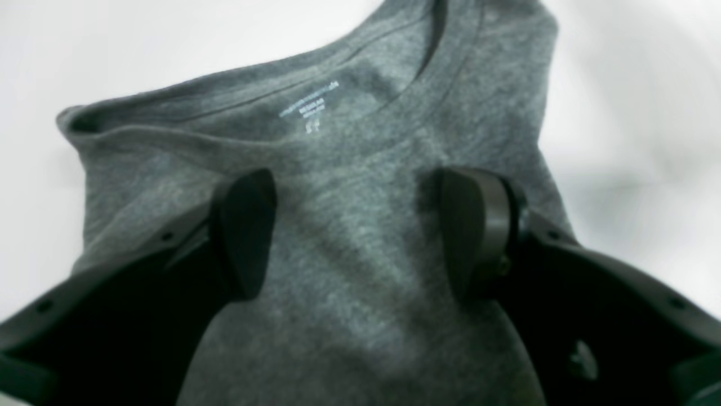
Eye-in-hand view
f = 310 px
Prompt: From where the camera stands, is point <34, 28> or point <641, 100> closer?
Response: Point <641, 100>.

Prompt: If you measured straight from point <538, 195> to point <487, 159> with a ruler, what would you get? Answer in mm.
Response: Approx. 22 mm.

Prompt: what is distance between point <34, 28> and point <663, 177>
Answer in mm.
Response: Approx. 390 mm.

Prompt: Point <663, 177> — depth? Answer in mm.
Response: Approx. 128 mm.

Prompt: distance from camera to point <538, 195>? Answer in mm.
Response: Approx. 110 mm.

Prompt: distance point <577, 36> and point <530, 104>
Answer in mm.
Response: Approx. 79 mm.

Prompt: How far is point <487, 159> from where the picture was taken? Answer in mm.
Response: Approx. 115 mm.

